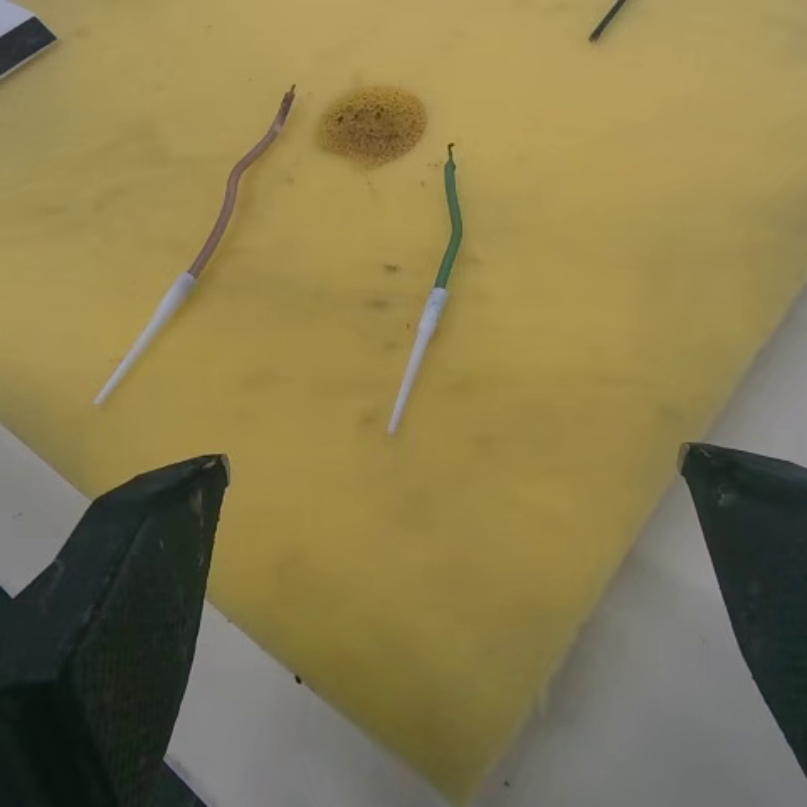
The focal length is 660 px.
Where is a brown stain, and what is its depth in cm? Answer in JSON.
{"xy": [374, 125], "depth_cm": 23.0}
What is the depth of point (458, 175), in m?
0.217
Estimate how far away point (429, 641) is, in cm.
14.9
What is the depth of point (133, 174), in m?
0.224
